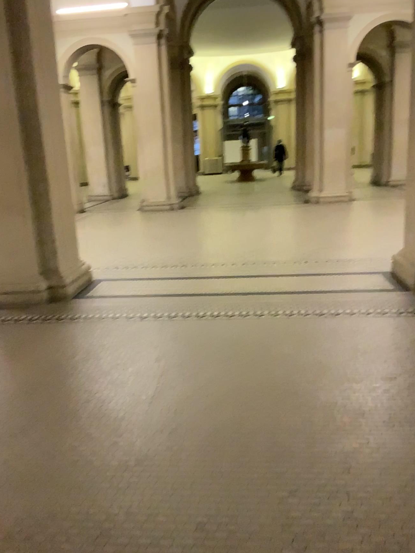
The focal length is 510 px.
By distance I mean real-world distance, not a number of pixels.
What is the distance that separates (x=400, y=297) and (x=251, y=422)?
8.80 feet

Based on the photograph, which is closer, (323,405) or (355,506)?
(355,506)

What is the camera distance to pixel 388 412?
2.69 meters

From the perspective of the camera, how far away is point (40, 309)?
15.7ft

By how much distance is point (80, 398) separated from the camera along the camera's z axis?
298 cm

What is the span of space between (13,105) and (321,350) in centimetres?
349

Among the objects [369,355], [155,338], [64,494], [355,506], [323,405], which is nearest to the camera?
[355,506]

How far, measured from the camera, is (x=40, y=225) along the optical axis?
16.0 feet

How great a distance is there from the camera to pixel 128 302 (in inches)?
191

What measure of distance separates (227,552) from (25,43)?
4.60m

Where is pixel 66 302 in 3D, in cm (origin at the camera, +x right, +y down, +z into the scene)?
(-137, 25, 495)

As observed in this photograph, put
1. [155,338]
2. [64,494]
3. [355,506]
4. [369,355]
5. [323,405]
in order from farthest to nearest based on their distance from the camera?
[155,338]
[369,355]
[323,405]
[64,494]
[355,506]

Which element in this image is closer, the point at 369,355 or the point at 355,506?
the point at 355,506

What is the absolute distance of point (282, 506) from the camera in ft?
6.59

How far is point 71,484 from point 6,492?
270 millimetres

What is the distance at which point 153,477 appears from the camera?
7.28ft

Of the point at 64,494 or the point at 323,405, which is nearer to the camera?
the point at 64,494

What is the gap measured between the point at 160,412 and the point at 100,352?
3.42 ft

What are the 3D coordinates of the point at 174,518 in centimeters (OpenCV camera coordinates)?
(-13, 92, 196)

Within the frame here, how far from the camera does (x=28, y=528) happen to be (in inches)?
76.3

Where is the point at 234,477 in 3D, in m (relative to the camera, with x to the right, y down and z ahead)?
(0.12, 0.86, 2.20)

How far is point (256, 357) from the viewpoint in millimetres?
3496

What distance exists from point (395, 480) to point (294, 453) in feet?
1.44
